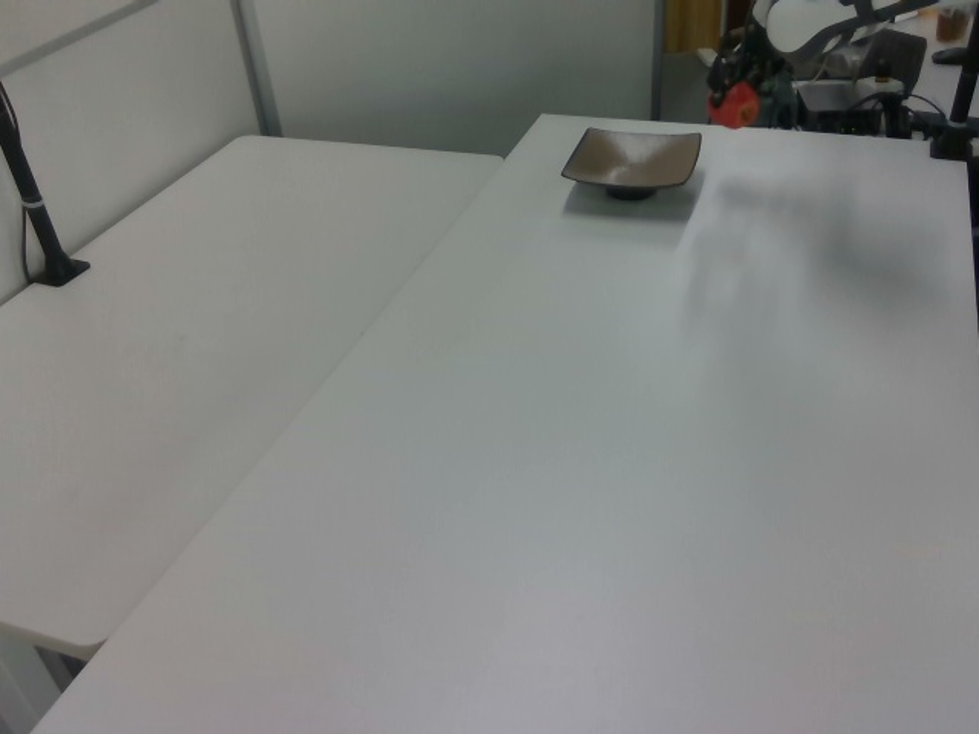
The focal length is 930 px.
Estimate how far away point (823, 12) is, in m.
1.15
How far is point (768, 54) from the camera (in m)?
1.38
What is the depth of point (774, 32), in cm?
120.6
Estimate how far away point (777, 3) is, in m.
1.19
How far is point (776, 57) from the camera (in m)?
1.39
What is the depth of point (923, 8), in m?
1.07
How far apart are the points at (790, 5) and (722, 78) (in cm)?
24.8
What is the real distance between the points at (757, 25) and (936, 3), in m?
0.34
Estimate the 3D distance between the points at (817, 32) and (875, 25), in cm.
11.5
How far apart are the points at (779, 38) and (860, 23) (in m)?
0.11
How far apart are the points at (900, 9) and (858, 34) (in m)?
0.14
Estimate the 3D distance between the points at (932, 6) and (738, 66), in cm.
37.7
